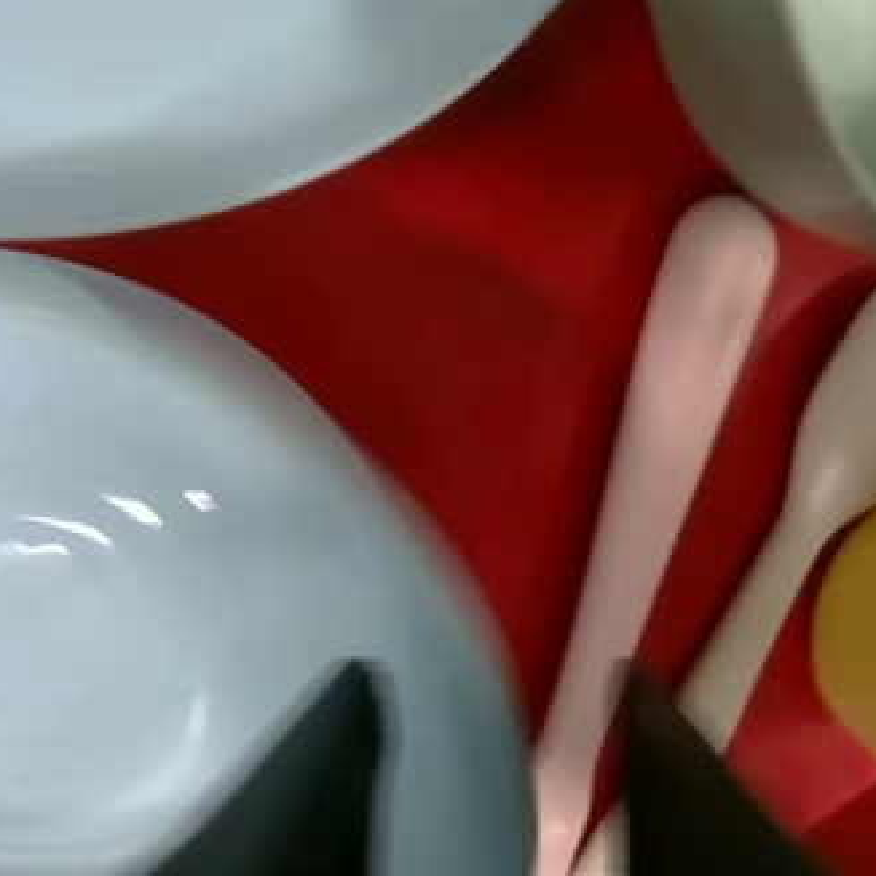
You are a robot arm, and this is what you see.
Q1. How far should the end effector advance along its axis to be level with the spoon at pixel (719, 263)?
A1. 3.2 in along the approach axis.

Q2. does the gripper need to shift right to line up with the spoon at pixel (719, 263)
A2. yep

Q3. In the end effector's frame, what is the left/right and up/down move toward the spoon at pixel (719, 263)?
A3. The gripper should go 1.6 in to the right and 1.0 in up.

